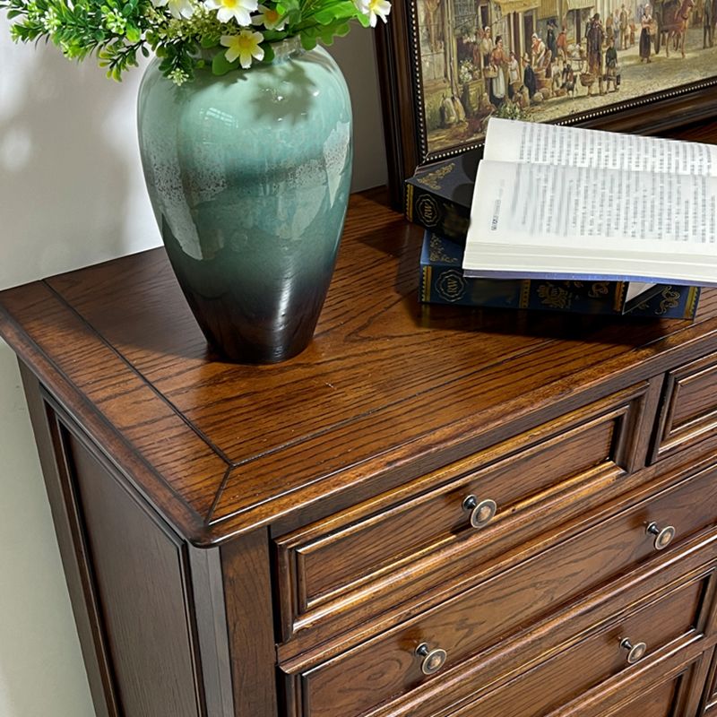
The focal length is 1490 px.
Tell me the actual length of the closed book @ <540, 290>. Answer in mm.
Around 248 millimeters long.
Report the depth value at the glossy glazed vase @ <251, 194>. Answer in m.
Approximately 1.181 meters.
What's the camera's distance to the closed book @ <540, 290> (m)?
It's roughly 1.351 meters from the lens.
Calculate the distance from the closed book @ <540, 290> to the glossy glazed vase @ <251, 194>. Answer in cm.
~31.0 centimeters
